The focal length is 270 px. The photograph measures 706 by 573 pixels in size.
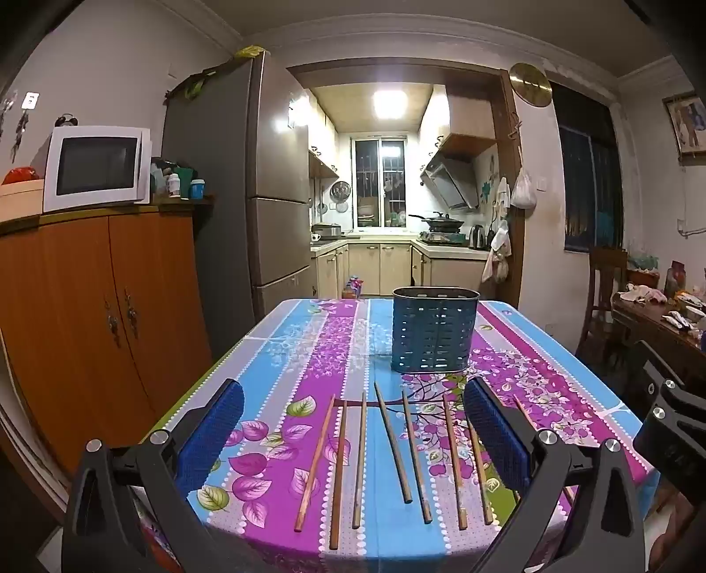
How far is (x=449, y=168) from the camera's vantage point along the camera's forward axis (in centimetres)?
219.1

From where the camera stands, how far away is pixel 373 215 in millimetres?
3783

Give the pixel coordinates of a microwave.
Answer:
(95, 168)

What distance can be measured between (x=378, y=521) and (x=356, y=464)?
8.3 centimetres

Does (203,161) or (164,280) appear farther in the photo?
(203,161)

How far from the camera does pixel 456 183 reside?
87.01 inches

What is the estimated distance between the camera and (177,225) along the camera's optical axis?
0.834 metres

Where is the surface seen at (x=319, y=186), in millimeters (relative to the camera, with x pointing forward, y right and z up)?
(3563, -460, 1601)

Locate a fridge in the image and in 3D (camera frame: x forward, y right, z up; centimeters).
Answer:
(247, 190), at (94.8, -40.8, 43.2)

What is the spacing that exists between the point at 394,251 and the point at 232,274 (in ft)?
8.274

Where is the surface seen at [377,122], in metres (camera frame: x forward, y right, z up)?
(2.939, 0.332, 2.286)

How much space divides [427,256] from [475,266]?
0.364m

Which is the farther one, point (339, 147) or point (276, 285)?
point (339, 147)

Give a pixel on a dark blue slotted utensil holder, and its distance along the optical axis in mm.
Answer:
[433,334], 447 mm

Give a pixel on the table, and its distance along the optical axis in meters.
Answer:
[283, 335], 0.646 meters

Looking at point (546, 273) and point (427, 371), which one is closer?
point (427, 371)

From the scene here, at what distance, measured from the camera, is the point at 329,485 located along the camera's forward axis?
0.250 metres

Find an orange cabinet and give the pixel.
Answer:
(102, 309)

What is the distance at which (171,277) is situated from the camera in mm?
829

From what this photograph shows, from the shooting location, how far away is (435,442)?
0.306 metres

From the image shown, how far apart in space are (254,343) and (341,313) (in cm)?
28.1

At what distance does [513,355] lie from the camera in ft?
1.647
